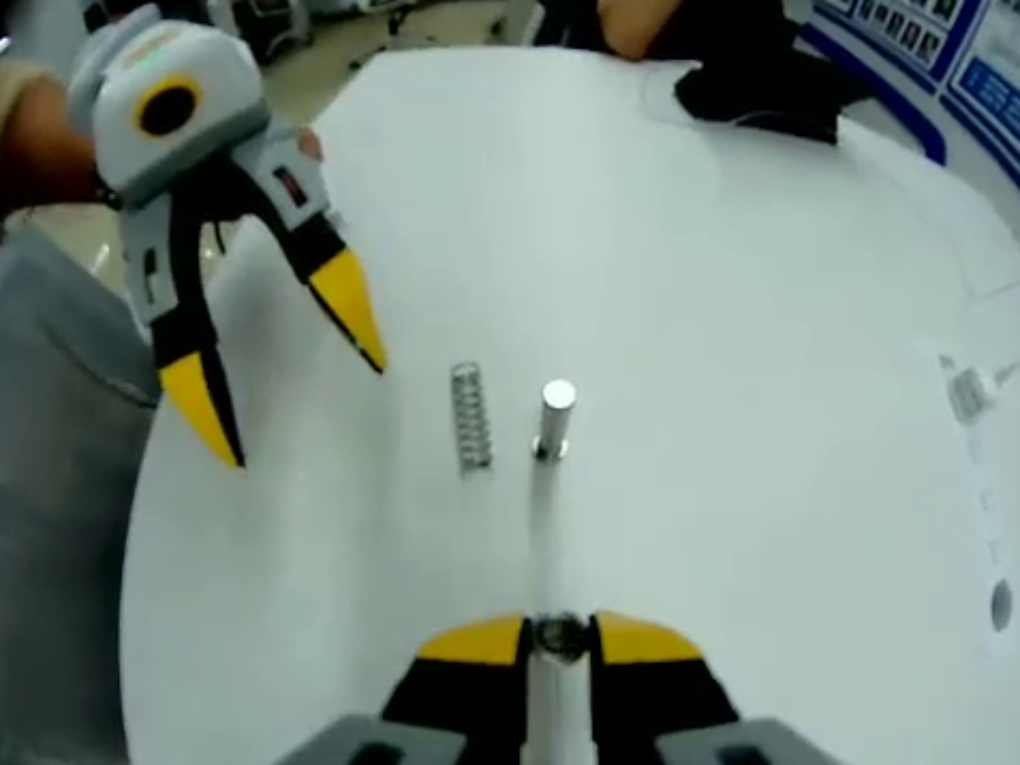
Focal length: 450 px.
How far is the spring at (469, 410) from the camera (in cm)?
22.3
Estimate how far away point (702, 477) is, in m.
0.218
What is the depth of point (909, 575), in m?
0.199
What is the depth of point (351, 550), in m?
0.184
